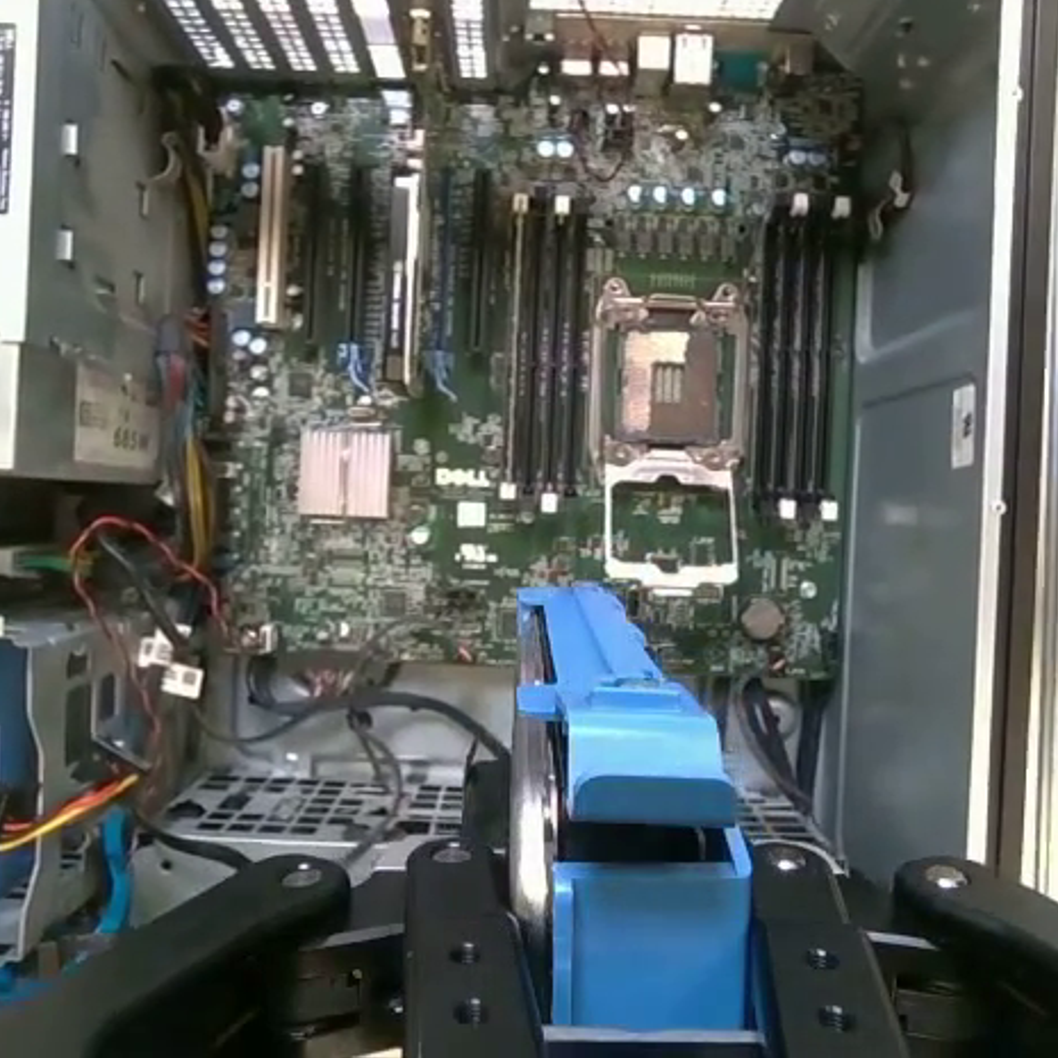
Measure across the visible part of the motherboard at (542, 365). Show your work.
Actual span ≈ 31.3 cm
Edges: (214, 353), (848, 377)
Span in the image = √((848 − 214)² + (377 − 353)²) = 634 px
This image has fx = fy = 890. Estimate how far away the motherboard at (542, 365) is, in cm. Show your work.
Distance = focal length × actual span ÷ span in the image = 890 × 31.3 ÷ 634 = 43.9 cm
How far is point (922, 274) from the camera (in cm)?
37.7
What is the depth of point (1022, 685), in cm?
29.6
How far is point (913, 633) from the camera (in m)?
0.366
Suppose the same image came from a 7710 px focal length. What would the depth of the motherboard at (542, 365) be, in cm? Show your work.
Distance = focal length × actual span ÷ span in the image = 7710 × 31.3 ÷ 634 = 380.6 cm
